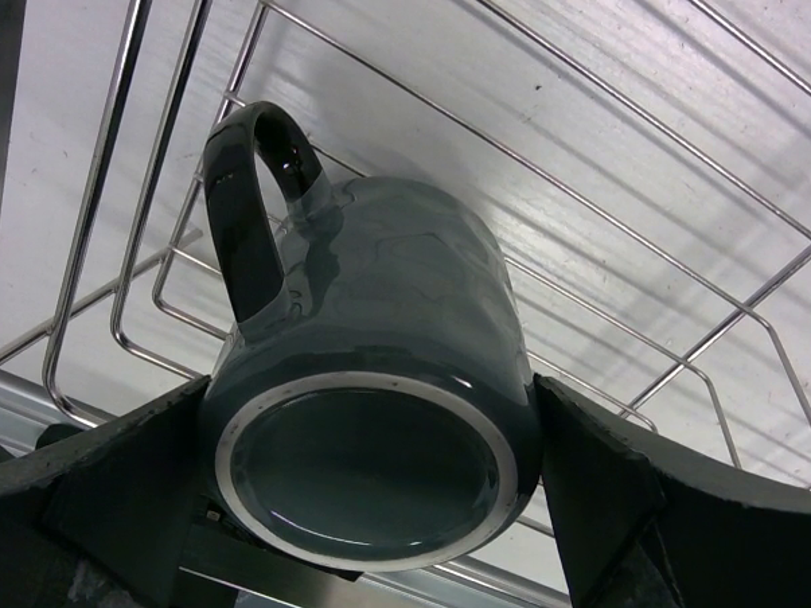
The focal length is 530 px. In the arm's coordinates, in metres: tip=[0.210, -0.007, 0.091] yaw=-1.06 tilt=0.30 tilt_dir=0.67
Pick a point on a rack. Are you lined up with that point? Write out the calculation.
Rack: at (549, 50)
Going straight down, the gripper lands at: (369, 413)
Offset right in the image ≈ 0.054 m
Offset up in the image ≈ 0.088 m
Image right, in the arm's axes = (cos(yaw), sin(yaw)) = (cos(-1.06), sin(-1.06)) = (0.489, -0.872)
Image up, in the arm's axes = (-sin(yaw), cos(yaw)) = (0.872, 0.489)
Move = offset right × image right + offset up × image up = 0.054 × (0.489, -0.872) + 0.088 × (0.872, 0.489) = (0.103, -0.004) m
Goal = tip + move = (0.210, -0.007) + (0.103, -0.004) = (0.313, -0.011) m
Distance to move = √(0.103² + (-0.004)²) = 0.103 m
Lined up (within 0.02 m)? 0.103 ≥ 0.02, so no
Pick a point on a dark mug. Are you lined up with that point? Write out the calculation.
Dark mug: at (373, 440)
Going straight down, the gripper lands at: (369, 413)
Offset right in the image ≈ 0.004 m
Offset up in the image ≈ 0.017 m (measured parallel to the ground, though from here the point appears below the landing spot)
Image right, in the arm's axes = (cos(yaw), sin(yaw)) = (cos(-1.06), sin(-1.06)) = (0.489, -0.872)
Image up, in the arm's axes = (-sin(yaw), cos(yaw)) = (0.872, 0.489)
Move = offset right × image right + offset up × image up = 0.004 × (0.489, -0.872) + 0.017 × (0.872, 0.489) = (0.017, 0.005) m
Goal = tip + move = (0.210, -0.007) + (0.017, 0.005) = (0.227, -0.002) m
Distance to move = √(0.017² + 0.005²) = 0.018 m
Lined up (within 0.02 m)? 0.018 < 0.02, so yes
